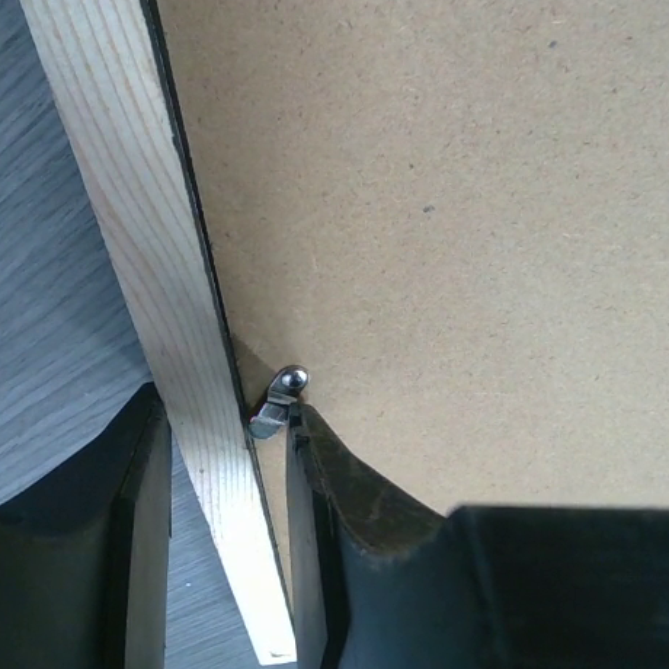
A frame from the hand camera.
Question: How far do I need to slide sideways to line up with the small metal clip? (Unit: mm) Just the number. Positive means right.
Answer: 10

